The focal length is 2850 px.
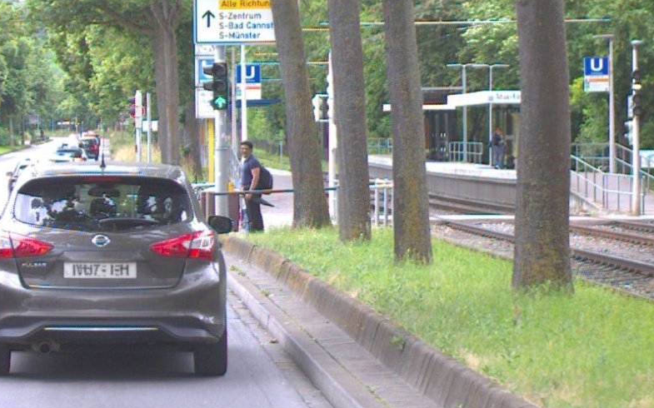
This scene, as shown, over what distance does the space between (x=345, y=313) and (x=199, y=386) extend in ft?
19.0

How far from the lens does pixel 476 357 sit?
1664cm

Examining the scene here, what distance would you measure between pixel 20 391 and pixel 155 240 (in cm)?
134

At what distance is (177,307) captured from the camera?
18854mm

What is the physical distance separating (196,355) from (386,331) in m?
1.97

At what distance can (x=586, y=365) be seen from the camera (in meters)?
14.7

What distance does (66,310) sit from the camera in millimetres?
18852

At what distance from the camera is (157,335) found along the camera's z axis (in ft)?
61.8

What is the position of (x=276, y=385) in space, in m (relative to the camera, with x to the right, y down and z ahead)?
(-0.35, 1.24, 19.69)

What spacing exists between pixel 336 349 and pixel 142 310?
288 centimetres

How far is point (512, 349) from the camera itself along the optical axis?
17.0 metres

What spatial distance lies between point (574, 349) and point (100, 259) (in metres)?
3.91

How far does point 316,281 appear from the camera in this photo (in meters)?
30.1

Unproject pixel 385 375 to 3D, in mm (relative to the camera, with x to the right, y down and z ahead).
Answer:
(381, 1113, 18611)

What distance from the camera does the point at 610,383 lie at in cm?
1355

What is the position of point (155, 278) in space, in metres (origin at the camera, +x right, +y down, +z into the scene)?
(-1.14, 0.49, 18.96)

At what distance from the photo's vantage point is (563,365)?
14807 mm
